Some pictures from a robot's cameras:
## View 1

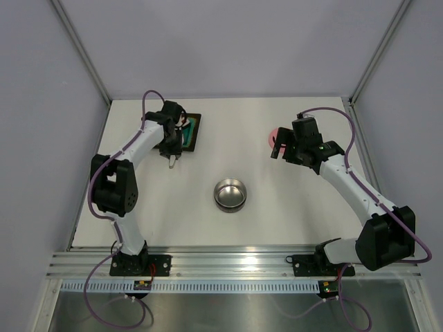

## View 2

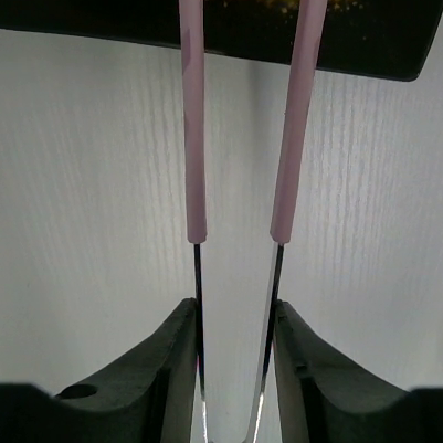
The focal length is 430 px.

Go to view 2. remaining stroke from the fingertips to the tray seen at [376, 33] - 8.2 cm
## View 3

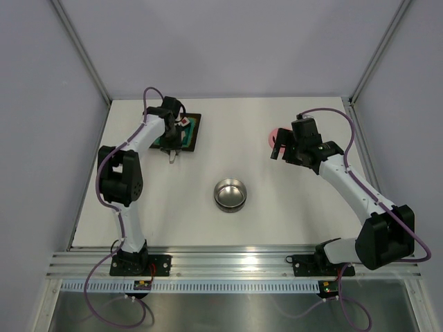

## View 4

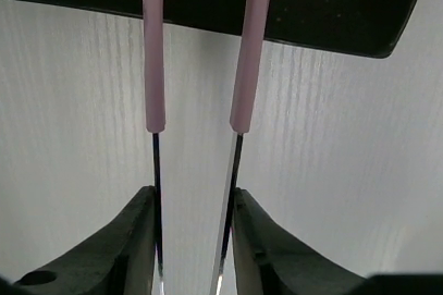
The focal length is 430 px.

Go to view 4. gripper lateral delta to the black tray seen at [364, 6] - 6.1 cm to the right
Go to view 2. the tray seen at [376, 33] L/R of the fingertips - Right
